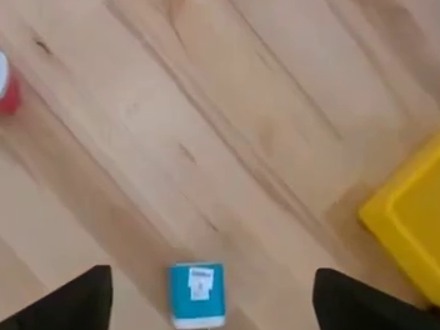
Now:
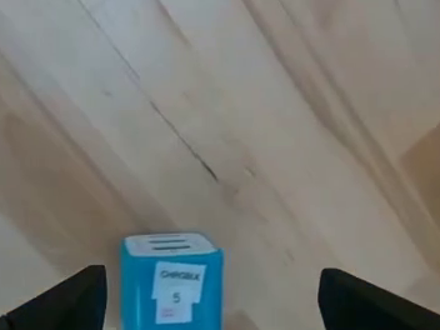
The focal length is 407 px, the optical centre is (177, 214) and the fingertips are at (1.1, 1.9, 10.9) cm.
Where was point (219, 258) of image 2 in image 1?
[220, 267]
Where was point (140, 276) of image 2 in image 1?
[181, 275]
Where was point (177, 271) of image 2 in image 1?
[200, 272]
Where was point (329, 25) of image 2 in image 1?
[268, 143]
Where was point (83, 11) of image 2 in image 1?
[143, 151]
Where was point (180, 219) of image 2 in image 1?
[199, 254]
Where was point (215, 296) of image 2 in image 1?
[220, 287]
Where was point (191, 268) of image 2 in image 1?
[207, 270]
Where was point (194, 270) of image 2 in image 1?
[208, 271]
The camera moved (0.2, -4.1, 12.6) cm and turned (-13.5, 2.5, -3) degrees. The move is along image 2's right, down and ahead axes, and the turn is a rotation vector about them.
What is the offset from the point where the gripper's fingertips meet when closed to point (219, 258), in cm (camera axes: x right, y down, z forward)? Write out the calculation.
In image 1: (220, 267)
Lens distortion: small
With the camera's turn undone = (220, 267) rotated by (13.5, -2.5, 3) degrees = (202, 172)
Shift in y = 172 − 258 = -86 px
Pixels from centre = 172 − 214 = -42 px
Depth = (focal length × move down − pixels from centre × move ahead) / shift = (407 × (-4.1) − (-42) × 12.6) / (-86) = (-1668.7 − (-529.2)) / (-86) = -1139.5 / (-86) = 13.2 cm
Right of the camera = (x − centre x) × depth / focal length = (219 − 177) × 13.2 / 407 = 1.4 cm
Down from the camera = (y − centre y) × depth / focal length = (258 − 214) × 13.2 / 407 = 1.4 cm
From the fingertips = (right, down, depth) − fingertips = (1.4, 1.4, 13.2) − (1.1, 1.9, 10.9) = (0.3, -0.5, 2.3) cm
Would the fingertips close on that exact spot? no
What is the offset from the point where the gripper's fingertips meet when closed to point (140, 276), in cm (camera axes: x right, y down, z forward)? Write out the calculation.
In image 1: (181, 275)
Lens distortion: small
With the camera's turn undone = (181, 275) rotated by (13.5, -2.5, 3) degrees = (163, 178)
Shift in y = 178 − 276 = -98 px
Pixels from centre = 178 − 214 = -36 px
Depth = (focal length × move down − pixels from centre × move ahead) / shift = (407 × (-4.1) − (-36) × 12.6) / (-98) = (-1668.7 − (-453.6)) / (-98) = -1215.1 / (-98) = 12.4 cm
Right of the camera = (x − centre x) × depth / focal length = (140 − 177) × 12.4 / 407 = -1.1 cm
Down from the camera = (y − centre y) × depth / focal length = (276 − 214) × 12.4 / 407 = 1.9 cm
From the fingertips = (right, down, depth) − fingertips = (-1.1, 1.9, 12.4) − (1.1, 1.9, 10.9) = (-2.2, 0.0, 1.5) cm
Would the fingertips close on that exact spot? maybe
